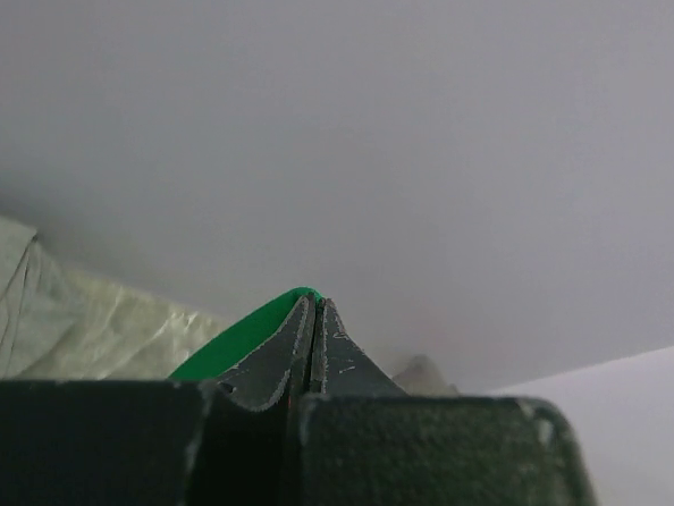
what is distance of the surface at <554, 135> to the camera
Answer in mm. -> ~391 millimetres
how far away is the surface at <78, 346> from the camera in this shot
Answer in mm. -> ~496 millimetres
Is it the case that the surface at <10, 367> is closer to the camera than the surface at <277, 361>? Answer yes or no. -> No
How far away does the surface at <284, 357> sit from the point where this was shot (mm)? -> ~92 millimetres
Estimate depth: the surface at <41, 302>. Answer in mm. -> ~415 millimetres
